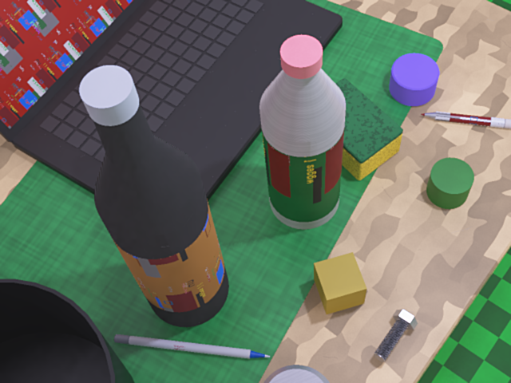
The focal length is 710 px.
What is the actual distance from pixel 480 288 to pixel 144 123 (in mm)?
369

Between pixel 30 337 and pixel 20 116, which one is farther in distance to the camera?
pixel 20 116

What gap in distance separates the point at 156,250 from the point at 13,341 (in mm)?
226

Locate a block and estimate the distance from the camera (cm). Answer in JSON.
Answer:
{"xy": [339, 282], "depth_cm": 60.8}

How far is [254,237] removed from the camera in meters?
0.675

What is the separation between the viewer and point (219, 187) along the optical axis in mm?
705

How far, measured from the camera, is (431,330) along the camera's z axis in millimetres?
620

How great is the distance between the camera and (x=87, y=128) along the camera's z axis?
737mm

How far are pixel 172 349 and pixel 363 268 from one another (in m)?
0.188

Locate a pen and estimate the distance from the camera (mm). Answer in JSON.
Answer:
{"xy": [469, 119], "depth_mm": 716}

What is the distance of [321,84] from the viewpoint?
1.721 feet

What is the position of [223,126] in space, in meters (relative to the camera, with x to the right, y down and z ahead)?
(-0.033, -0.067, 0.727)

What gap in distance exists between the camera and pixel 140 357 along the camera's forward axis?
625 mm

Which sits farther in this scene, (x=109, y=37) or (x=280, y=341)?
(x=109, y=37)

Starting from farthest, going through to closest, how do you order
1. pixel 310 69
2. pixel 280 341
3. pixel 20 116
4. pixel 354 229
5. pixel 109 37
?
pixel 109 37 > pixel 20 116 > pixel 354 229 > pixel 280 341 > pixel 310 69

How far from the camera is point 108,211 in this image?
0.472 metres

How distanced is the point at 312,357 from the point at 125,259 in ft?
0.633

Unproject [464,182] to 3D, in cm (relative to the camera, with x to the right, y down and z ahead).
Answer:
(19.4, -0.9, 65.6)

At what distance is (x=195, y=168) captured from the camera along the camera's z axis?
1.614 feet
